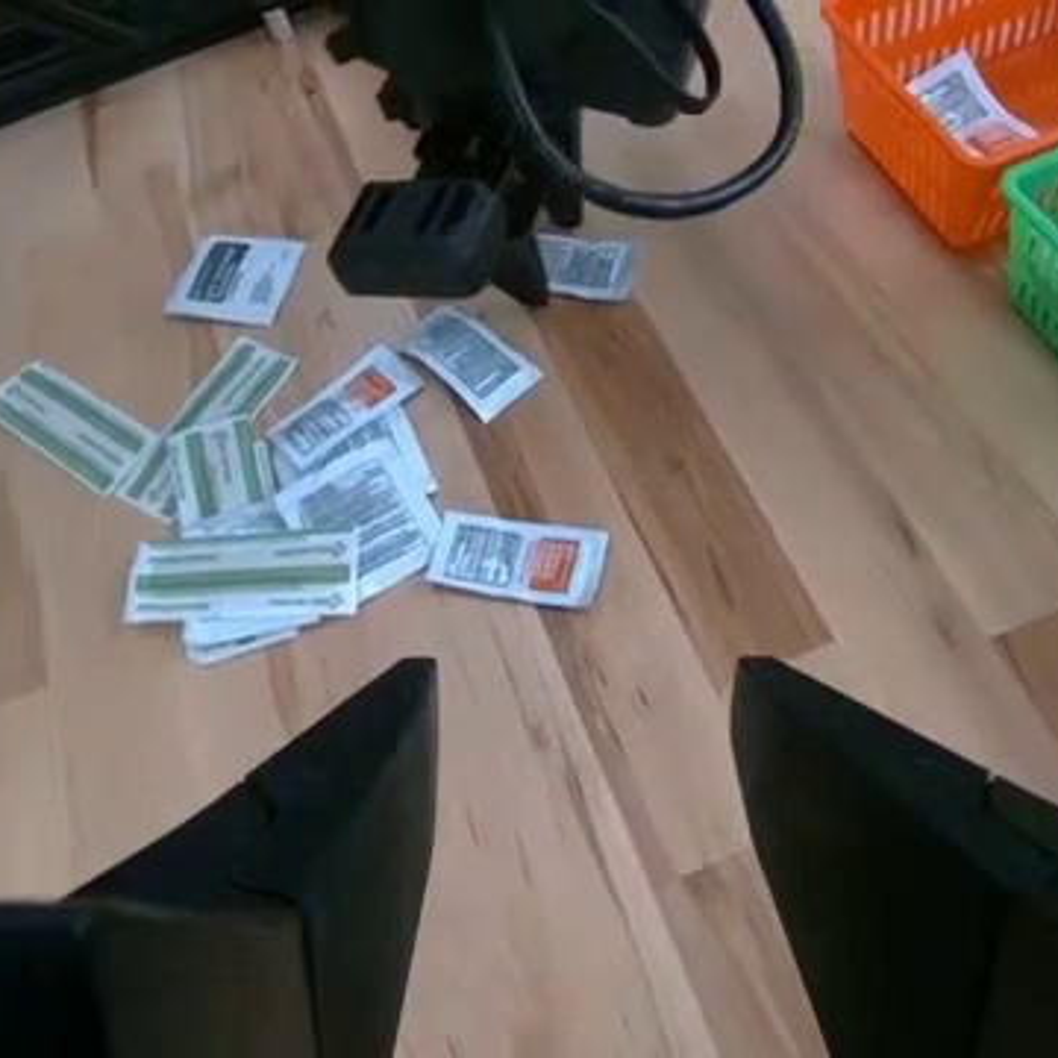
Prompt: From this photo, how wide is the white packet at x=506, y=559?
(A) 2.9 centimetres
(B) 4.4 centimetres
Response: A

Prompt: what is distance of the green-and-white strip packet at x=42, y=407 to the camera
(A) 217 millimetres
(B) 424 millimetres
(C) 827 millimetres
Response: B

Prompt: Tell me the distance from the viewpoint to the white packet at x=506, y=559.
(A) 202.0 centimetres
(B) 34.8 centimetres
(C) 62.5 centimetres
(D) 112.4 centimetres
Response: B

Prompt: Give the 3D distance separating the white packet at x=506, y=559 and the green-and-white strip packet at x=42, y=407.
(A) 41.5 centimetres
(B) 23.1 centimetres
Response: B

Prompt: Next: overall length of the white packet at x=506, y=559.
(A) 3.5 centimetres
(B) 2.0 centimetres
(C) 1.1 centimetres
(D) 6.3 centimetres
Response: D

